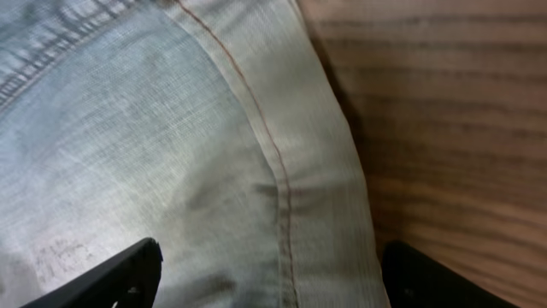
the denim located at (177, 144) left/right from fingers: left: 4.5 cm
the denim located at (177, 144) offset from fingertips along pointing direction: 5.1 cm
Tool tip up/down in camera frame to the denim located at (177, 144): up
